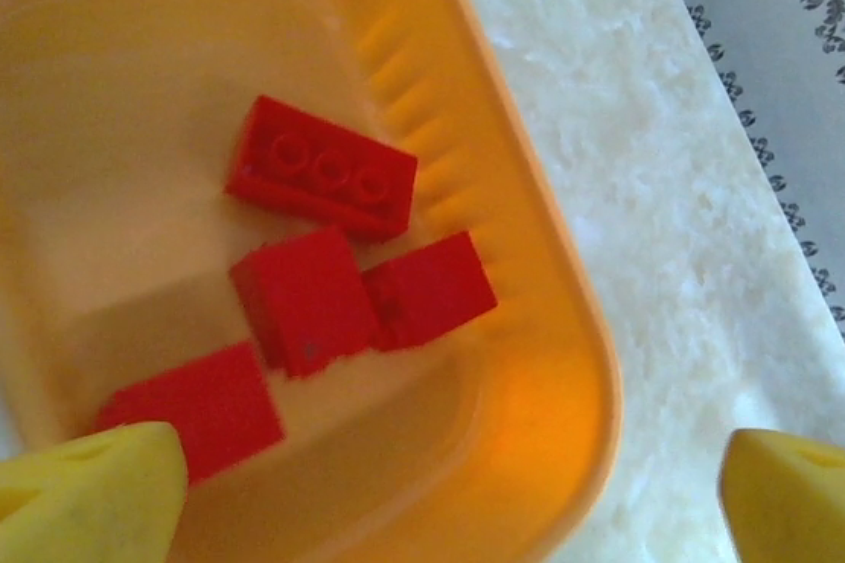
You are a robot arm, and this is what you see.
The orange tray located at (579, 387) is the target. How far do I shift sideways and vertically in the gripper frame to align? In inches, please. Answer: Right 1.8 in, down 2.7 in.
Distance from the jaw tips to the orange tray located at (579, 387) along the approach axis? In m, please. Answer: 0.100 m.
